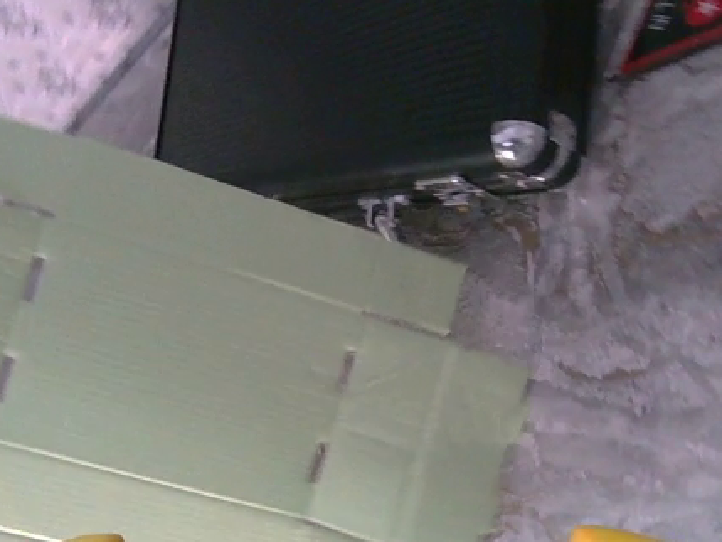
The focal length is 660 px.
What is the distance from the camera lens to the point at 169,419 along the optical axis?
0.281 m

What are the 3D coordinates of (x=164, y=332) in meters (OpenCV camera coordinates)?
(-0.086, 0.027, 0.283)

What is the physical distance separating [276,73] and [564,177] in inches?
7.02

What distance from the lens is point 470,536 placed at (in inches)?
12.19

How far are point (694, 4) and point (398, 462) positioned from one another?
238mm

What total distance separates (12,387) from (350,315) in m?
0.150

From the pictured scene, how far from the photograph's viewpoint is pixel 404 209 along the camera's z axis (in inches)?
13.88

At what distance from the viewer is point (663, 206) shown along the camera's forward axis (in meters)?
0.286

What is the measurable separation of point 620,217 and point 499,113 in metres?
0.076

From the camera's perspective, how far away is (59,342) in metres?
0.275

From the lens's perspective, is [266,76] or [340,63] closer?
[340,63]

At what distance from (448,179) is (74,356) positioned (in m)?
0.181

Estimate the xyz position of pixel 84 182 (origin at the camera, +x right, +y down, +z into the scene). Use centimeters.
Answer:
(-12.0, -3.8, 28.3)

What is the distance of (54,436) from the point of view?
0.273 metres

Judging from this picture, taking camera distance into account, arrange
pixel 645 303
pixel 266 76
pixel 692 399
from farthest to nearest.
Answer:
pixel 266 76 > pixel 645 303 > pixel 692 399

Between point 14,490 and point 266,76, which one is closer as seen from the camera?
point 14,490

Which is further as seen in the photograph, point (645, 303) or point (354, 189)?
point (354, 189)

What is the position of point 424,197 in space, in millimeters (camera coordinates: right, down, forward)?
(32, -36, 336)

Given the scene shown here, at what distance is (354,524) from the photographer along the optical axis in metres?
0.299

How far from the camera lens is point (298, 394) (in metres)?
0.295

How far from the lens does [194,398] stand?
284 mm

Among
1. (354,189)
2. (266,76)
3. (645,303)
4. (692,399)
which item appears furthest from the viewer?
(266,76)

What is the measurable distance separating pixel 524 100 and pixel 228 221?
0.442ft
